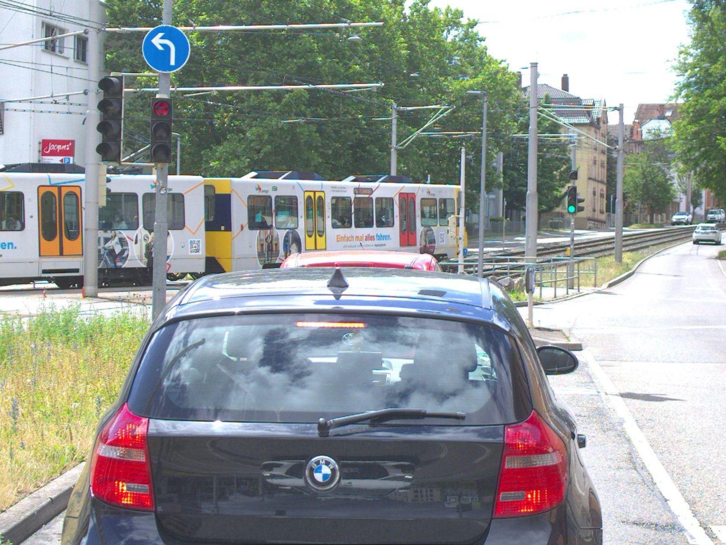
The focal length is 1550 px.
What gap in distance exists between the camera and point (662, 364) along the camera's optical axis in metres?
20.6

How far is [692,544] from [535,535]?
399 centimetres

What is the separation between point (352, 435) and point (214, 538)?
1.67 feet

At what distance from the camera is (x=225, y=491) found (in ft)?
14.6

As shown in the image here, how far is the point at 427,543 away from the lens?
175 inches

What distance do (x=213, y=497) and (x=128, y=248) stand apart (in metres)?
42.9

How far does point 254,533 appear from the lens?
4.31 metres

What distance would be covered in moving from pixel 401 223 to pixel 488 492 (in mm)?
56097

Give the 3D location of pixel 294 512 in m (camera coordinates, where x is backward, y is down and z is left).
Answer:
(-4.31, 0.66, 0.19)

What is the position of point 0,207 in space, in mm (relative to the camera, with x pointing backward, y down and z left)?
(-44066, -1833, 10312)

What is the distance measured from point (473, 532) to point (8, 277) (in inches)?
1624

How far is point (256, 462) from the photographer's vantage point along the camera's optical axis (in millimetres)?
4358

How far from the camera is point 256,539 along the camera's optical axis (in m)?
4.32

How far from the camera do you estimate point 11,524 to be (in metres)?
7.76

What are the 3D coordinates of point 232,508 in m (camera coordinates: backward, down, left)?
(-4.37, 0.66, 0.37)

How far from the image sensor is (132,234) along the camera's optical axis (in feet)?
154

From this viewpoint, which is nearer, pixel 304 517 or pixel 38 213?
pixel 304 517

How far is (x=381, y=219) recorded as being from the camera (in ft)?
191

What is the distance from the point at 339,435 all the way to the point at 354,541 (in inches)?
11.8

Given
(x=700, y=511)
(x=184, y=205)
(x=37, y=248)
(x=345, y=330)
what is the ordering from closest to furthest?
(x=345, y=330), (x=700, y=511), (x=37, y=248), (x=184, y=205)

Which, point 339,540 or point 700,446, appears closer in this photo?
point 339,540

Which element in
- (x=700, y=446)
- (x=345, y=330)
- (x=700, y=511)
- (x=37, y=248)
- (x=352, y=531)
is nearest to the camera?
(x=352, y=531)

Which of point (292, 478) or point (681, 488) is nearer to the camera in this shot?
point (292, 478)
